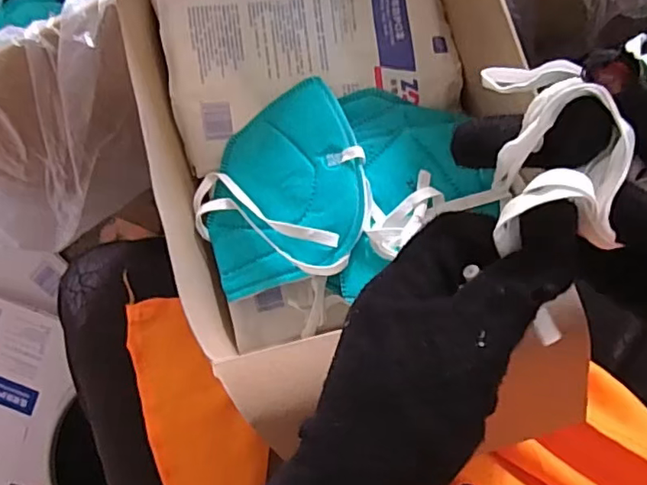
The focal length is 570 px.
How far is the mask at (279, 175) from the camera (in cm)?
34.8
